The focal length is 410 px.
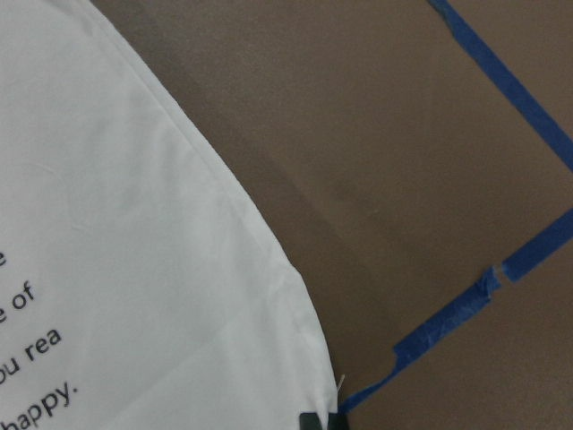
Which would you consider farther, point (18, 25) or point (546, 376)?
point (18, 25)

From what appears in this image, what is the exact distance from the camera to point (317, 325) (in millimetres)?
171

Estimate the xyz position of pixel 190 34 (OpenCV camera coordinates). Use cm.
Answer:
(-4.9, -9.0, 20.9)

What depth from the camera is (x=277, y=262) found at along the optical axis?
0.182 metres

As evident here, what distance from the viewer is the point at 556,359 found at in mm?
175

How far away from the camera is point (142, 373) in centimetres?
18.2

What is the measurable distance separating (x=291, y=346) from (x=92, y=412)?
92 mm

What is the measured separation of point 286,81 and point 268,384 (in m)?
0.140

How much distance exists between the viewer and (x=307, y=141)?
0.197m

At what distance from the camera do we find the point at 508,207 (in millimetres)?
187

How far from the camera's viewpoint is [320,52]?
204 mm

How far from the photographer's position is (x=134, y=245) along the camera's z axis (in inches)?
7.53

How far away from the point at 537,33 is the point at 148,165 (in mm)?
198

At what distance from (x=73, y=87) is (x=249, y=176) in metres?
0.100

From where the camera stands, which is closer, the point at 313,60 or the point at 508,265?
the point at 508,265

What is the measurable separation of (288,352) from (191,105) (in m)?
0.124

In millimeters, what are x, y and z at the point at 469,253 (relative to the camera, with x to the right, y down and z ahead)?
(81, 18, 184)

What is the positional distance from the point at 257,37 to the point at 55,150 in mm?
114

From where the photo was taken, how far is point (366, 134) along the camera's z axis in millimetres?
196

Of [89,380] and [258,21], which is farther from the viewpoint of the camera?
[258,21]

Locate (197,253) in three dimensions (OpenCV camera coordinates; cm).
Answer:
(-4.1, 1.8, 18.9)
